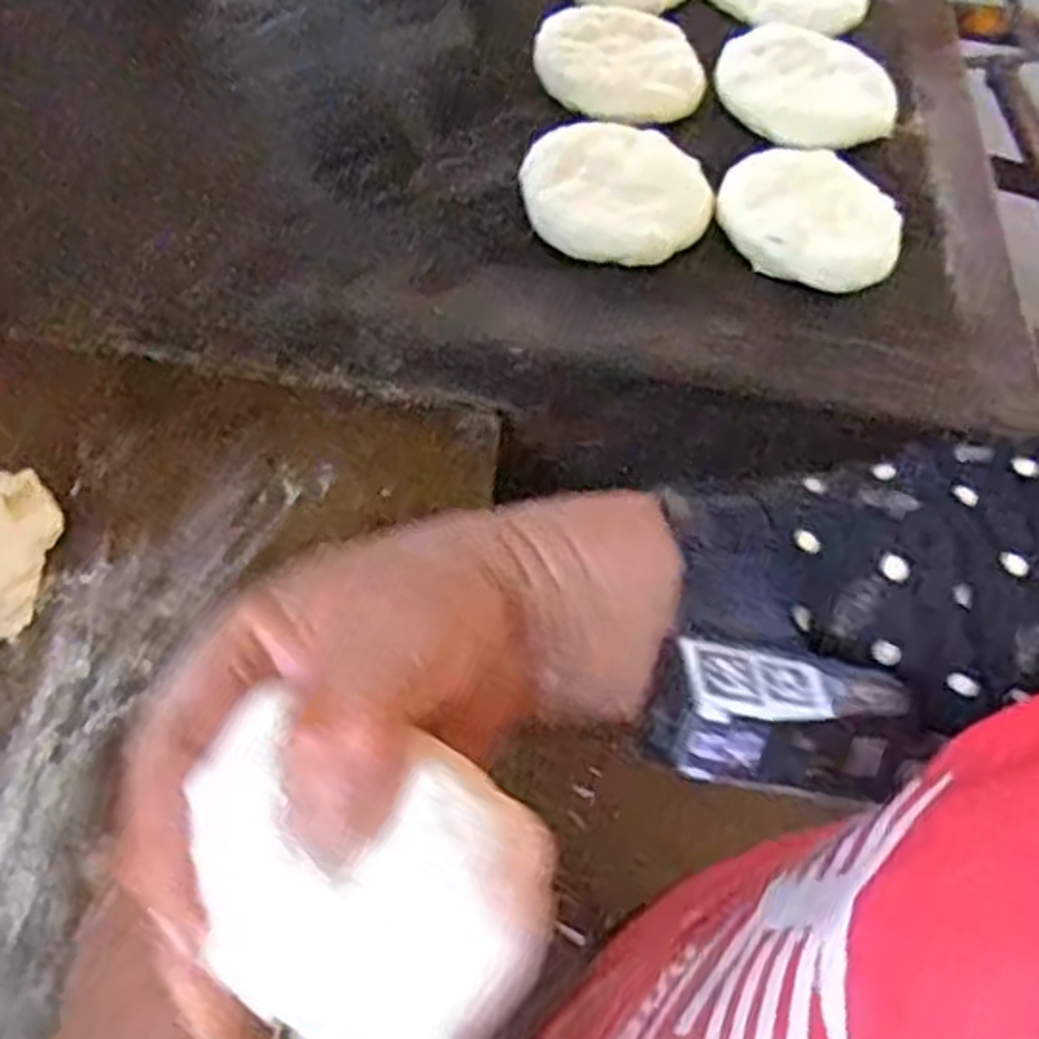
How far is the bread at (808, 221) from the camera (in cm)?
68.7
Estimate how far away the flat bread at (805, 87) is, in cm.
76.3
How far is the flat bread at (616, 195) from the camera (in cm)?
67.5
